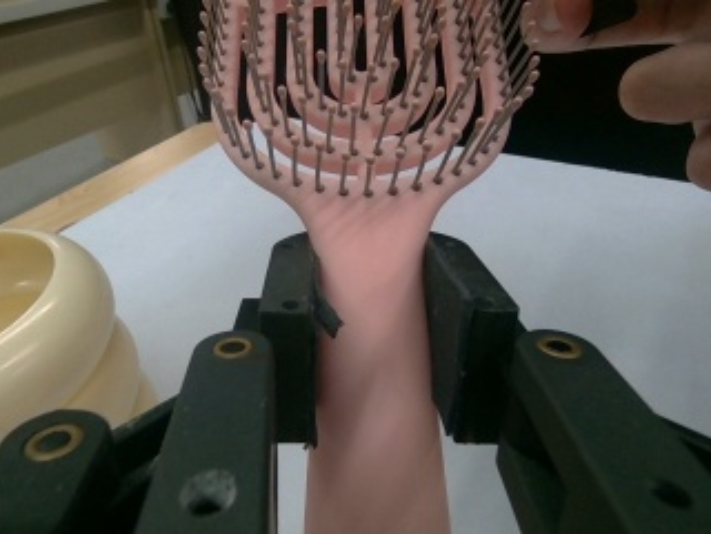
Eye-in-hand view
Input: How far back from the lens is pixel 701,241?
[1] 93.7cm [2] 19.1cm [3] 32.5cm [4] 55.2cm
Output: 3
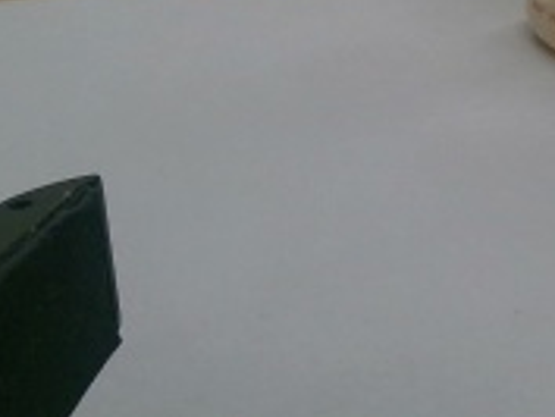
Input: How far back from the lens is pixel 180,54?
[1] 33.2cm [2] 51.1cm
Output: 1
